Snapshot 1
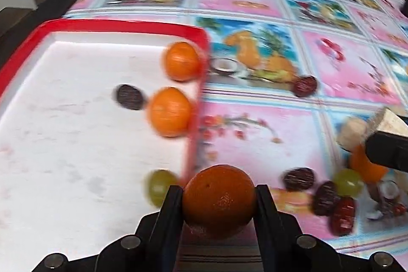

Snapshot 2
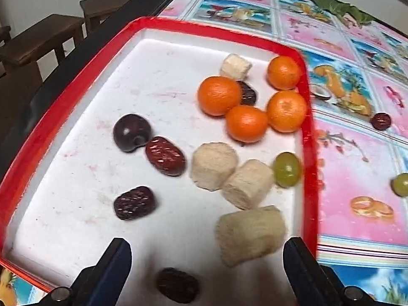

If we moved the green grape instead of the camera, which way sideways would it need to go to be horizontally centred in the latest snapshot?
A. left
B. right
A
